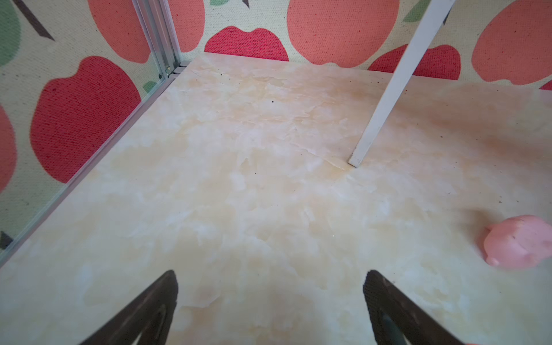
Q: between the spot at pixel (193, 37) and the spot at pixel (118, 155) which is further from camera
A: spot at pixel (193, 37)
Q: Quick one: the spot at pixel (129, 92) or the spot at pixel (226, 256), which is farther out from the camera?
A: spot at pixel (129, 92)
Q: Which object, the spot at pixel (299, 271) or the spot at pixel (61, 111), has more distance to the camera?
A: spot at pixel (61, 111)
Q: How far is the spot at pixel (299, 271) away from the spot at pixel (118, 155) in millimeters? Roughly is fine. Just the number.
A: 226
Q: Judge whether the spot at pixel (461, 47) lies more than 150 millimeters away from the camera. True or false?
A: true
Q: From the spot at pixel (129, 92), how far is the spot at pixel (226, 256) in millimeters? Roughly is fine. Just the number.
A: 331
